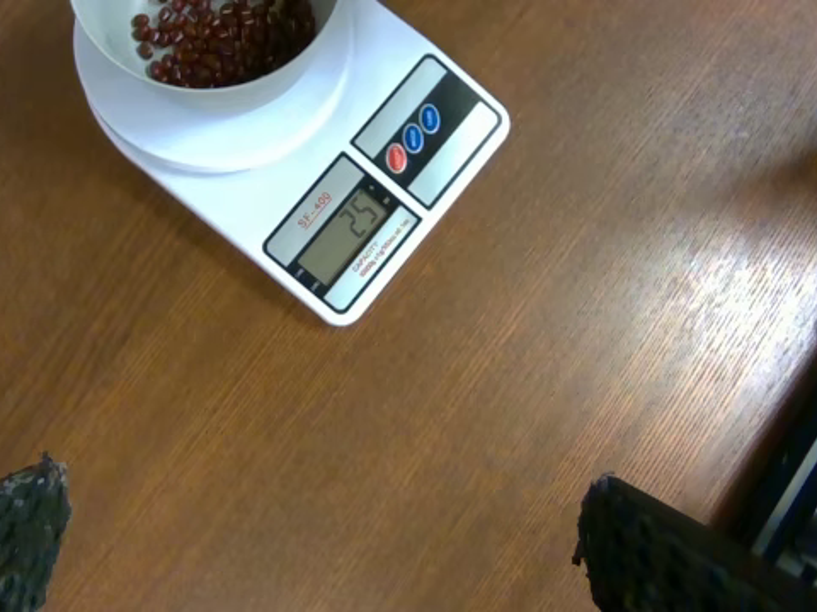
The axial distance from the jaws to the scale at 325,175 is 22.0 cm.
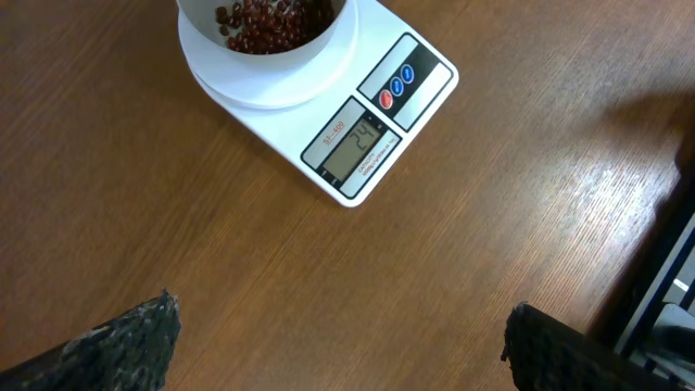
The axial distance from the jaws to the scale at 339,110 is 22.0 cm.
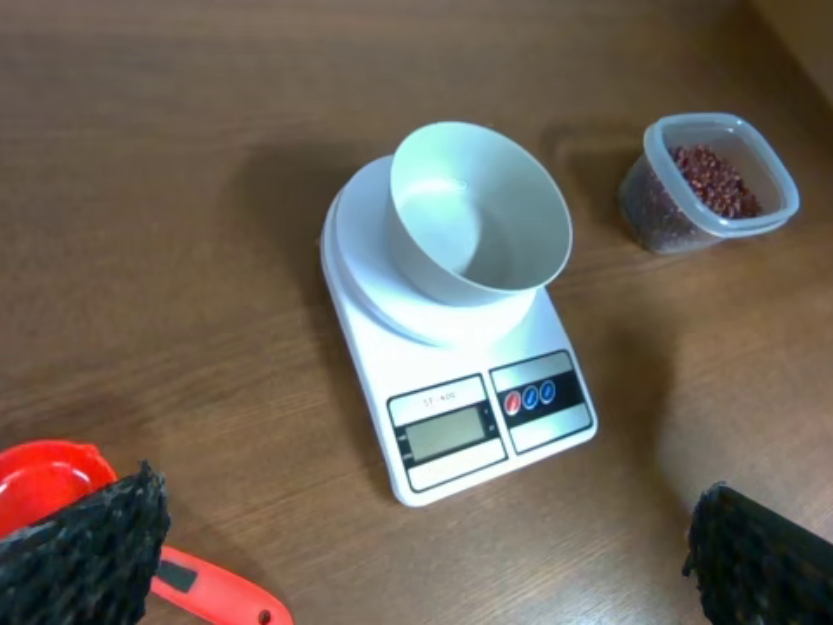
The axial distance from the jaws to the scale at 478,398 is 22.1 cm.
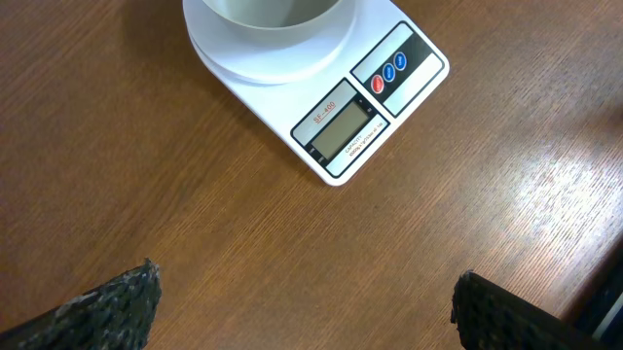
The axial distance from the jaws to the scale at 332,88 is 19.9 cm.
